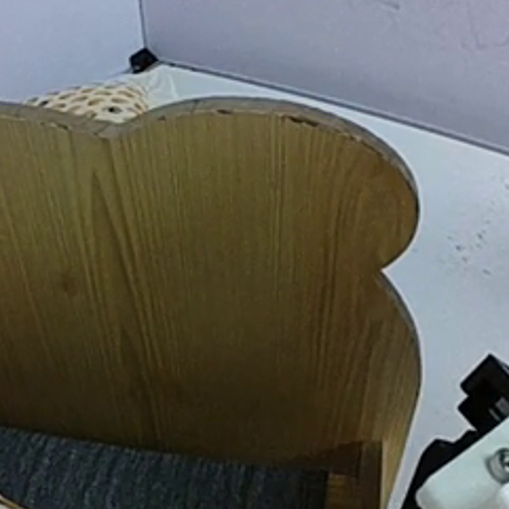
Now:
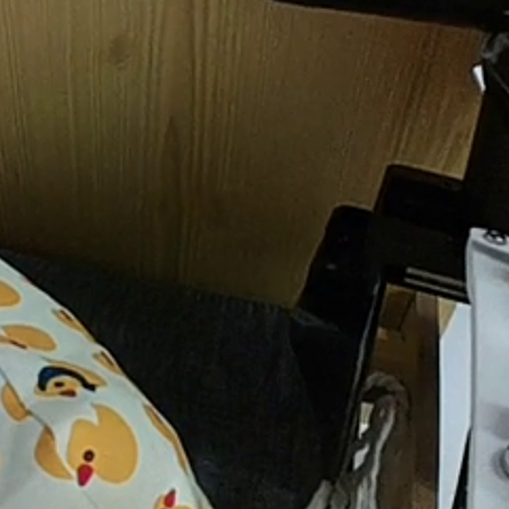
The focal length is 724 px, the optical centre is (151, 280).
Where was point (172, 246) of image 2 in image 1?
[146, 421]
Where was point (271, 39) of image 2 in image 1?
[190, 267]
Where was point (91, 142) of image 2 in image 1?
[62, 349]
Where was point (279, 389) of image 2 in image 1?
out of view
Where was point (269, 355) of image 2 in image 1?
out of view
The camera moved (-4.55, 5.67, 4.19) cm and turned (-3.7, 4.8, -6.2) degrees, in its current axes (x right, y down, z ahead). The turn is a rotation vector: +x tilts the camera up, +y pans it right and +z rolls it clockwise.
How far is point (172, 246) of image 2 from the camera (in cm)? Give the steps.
Match in image 1: (146, 421)
Lens distortion: small
Corrected for the turn = (146, 421) rotated by (3.7, -4.8, 6.2) degrees = (73, 369)
Shift in y = 369 - 246 = 123 px
Pixels from centre = 369 - 280 = 89 px
Depth = (focal length * move down - pixels from centre * move ahead) / shift = (724 * 5.67 - 89 * 4.19) / 123 = (4105.08 - 372.91) / 123 = 3732.17 / 123 = 30.3 cm
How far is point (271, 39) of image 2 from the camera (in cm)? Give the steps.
Match in image 1: (190, 267)
Lens distortion: too large to triangulate
Estimated depth: about 22.4 cm
